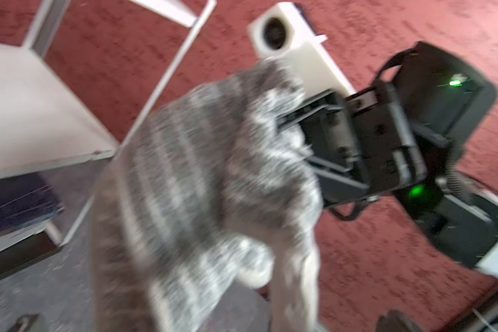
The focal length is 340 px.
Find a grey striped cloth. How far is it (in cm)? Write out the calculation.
Pixel: (207, 185)
Endpoints: (92, 234), (320, 197)
Apparent span = √((320 - 92)² + (234 - 197)²) = 231 px
Physical span ≈ 11.0 cm
Distance = focal length · physical span / apparent span = 340 · 11.0 / 231 = 16.2 cm
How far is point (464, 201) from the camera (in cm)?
25.9
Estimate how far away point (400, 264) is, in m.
0.656
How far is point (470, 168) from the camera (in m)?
0.598
